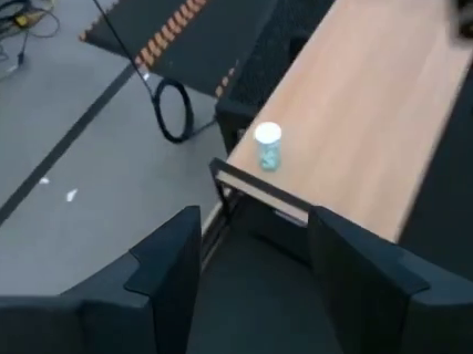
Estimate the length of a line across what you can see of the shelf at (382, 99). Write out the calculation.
True span: about 19.7 cm
Endpoints: (296, 59), (443, 128)
Span in the image = sqrt((443 - 296)^2 + (128 - 59)^2) = 162 px
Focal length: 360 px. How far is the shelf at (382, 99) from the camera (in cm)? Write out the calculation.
Depth = focal length * true span / span in the image = 360 * 19.7 / 162 = 43.8 cm
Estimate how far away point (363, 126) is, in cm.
41.8
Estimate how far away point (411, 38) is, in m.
0.47
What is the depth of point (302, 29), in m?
1.10
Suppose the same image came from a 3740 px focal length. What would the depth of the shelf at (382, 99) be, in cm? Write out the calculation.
Depth = focal length * true span / span in the image = 3740 * 19.7 / 162 = 454.8 cm
